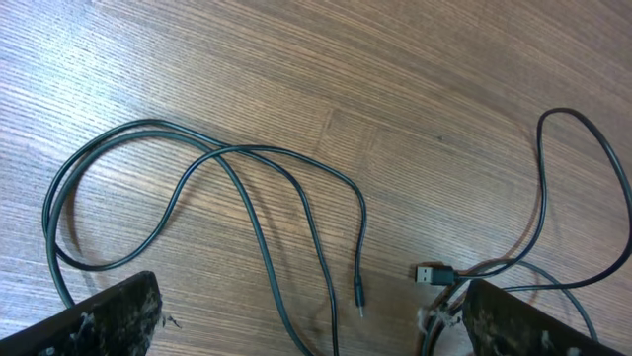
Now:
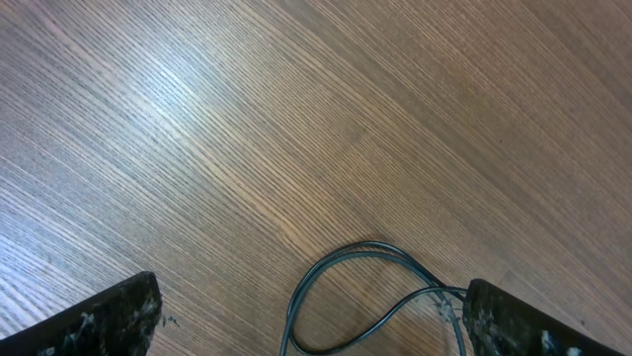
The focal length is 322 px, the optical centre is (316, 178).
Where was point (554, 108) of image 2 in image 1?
out of view
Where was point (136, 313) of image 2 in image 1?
on the gripper
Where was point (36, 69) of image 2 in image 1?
out of view
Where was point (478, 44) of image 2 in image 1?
out of view
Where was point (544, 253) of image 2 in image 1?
[372, 78]
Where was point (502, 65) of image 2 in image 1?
out of view
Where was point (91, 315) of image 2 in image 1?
on the gripper
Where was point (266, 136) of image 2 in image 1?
out of view
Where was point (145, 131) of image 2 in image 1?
out of view
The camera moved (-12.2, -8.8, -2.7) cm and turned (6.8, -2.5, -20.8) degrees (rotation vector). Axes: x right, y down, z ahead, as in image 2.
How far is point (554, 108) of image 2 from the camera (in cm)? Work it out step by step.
Match in image 1: out of view, so can't triangulate
Estimated depth ≈ 27.4 cm
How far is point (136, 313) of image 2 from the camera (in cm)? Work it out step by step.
Match in image 1: it moves with the camera, so can't triangulate
Estimated depth ≈ 8.4 cm
